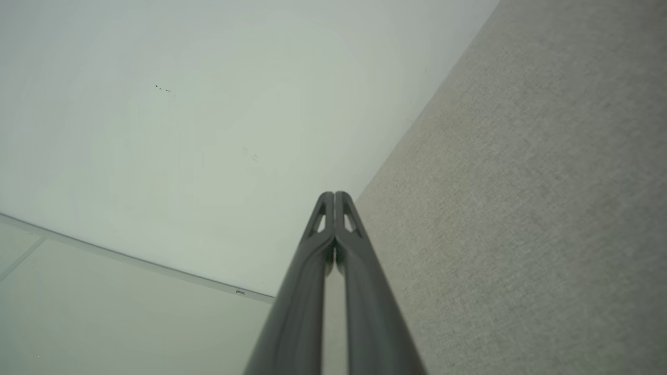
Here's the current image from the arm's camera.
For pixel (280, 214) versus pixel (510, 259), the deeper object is pixel (280, 214).
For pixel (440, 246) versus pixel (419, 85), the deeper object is pixel (419, 85).
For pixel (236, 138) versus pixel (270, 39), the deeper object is pixel (236, 138).
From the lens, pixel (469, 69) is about 12.0 inches away.
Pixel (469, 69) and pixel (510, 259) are 9.4 inches apart.
